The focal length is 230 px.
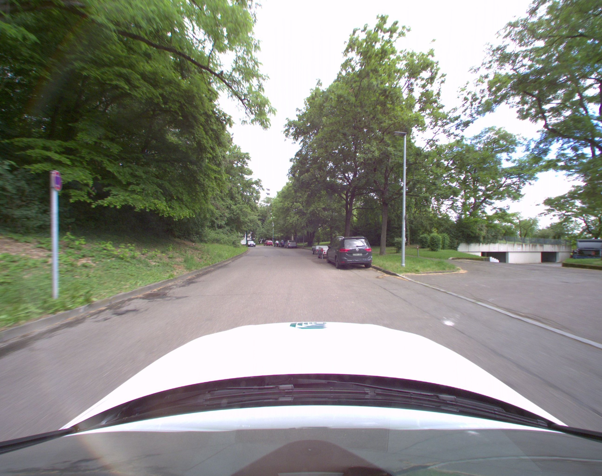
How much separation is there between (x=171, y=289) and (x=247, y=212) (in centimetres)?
2539

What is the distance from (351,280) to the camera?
8.33 meters

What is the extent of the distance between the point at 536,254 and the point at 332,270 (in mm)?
45861

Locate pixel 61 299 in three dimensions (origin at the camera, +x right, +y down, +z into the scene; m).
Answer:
(-5.17, 1.32, 4.78)

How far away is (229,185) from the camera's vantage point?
13911 millimetres

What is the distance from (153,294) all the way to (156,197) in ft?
16.2

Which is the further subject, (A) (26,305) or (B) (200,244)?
(B) (200,244)

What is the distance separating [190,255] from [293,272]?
22.1ft

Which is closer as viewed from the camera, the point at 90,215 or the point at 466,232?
the point at 90,215

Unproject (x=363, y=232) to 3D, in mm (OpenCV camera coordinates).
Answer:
(9720, -676, 37578)

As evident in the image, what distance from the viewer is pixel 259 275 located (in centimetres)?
964

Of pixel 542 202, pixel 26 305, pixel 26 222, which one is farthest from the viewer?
pixel 542 202

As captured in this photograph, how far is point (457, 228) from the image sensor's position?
94.6 feet

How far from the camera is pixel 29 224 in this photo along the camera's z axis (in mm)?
7083

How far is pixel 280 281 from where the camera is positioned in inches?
323

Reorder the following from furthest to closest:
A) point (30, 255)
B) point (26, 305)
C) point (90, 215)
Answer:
point (90, 215) > point (30, 255) > point (26, 305)

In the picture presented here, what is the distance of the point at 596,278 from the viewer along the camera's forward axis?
7.94m

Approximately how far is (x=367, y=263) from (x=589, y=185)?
1295 centimetres

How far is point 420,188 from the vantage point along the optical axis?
14260 millimetres

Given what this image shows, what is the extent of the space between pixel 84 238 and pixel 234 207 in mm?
22409

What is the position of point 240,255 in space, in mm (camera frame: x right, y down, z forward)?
(-6039, 1712, 20916)

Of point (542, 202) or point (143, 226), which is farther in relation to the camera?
point (542, 202)

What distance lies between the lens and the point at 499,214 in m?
34.0
